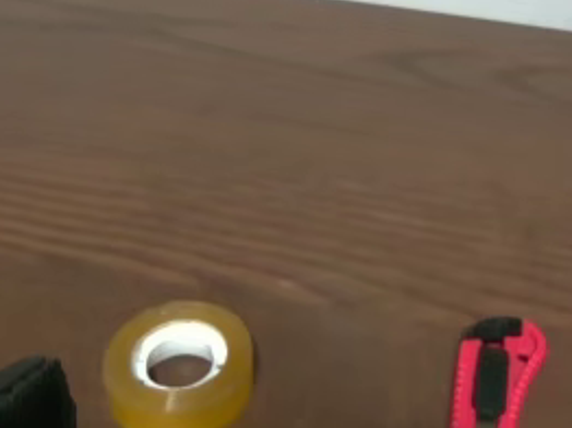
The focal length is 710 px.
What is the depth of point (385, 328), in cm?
32.0
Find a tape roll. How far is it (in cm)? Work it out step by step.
Location: (186, 326)
Edges: (103, 371), (252, 371)
Size in the image = 252 − 103 = 149 px
Actual size ≈ 5.6 cm
Depth = focal length × actual size ÷ size in the image = 710 × 5.6 ÷ 149 = 26.7 cm
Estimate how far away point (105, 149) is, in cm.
41.2
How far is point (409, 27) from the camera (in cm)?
58.8
